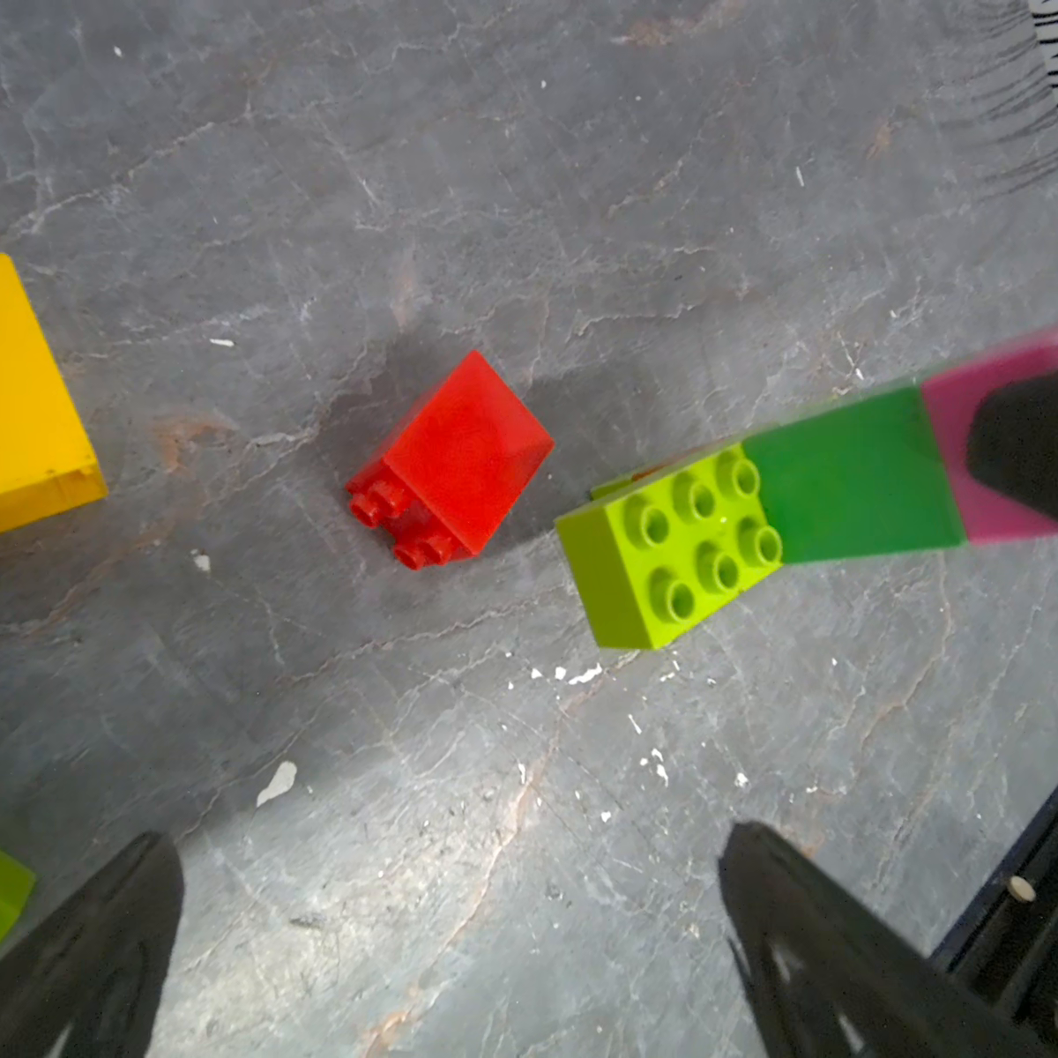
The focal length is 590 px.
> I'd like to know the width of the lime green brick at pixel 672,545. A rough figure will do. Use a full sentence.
Measured across, the lime green brick at pixel 672,545 comes to 3 cm.
